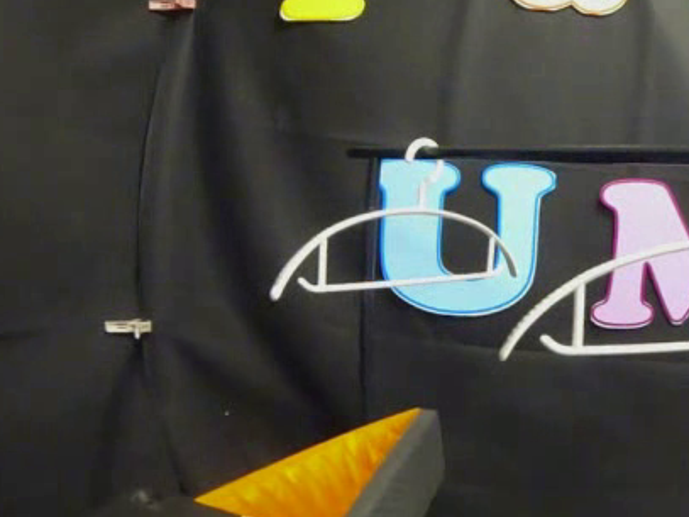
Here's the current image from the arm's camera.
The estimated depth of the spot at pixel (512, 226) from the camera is 0.897 metres.
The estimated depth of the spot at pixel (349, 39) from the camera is 0.994 metres.
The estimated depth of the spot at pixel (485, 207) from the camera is 0.918 metres.
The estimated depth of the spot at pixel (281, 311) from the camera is 1.085 metres.
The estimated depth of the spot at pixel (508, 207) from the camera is 0.896 metres.
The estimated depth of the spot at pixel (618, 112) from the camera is 0.853 metres.
